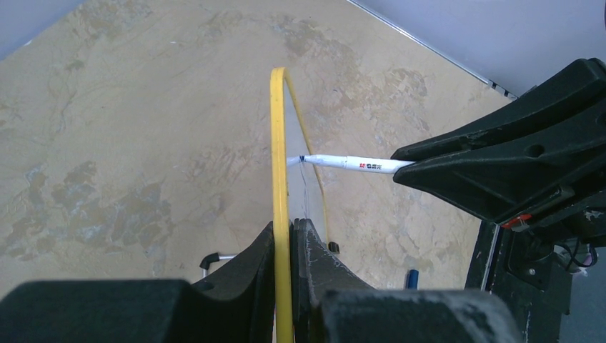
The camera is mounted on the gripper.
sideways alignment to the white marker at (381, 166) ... Right by 58 mm
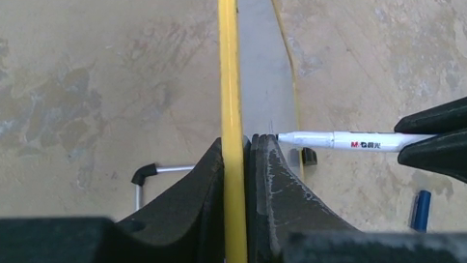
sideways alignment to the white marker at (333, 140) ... Right by 41 mm
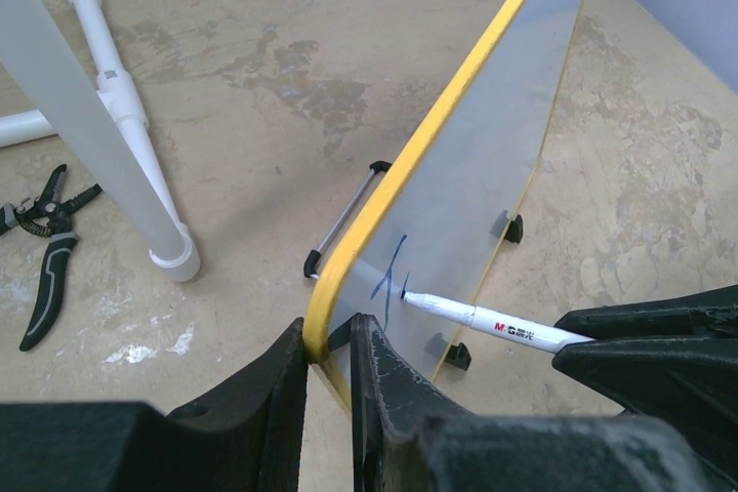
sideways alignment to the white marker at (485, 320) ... Right by 58 mm
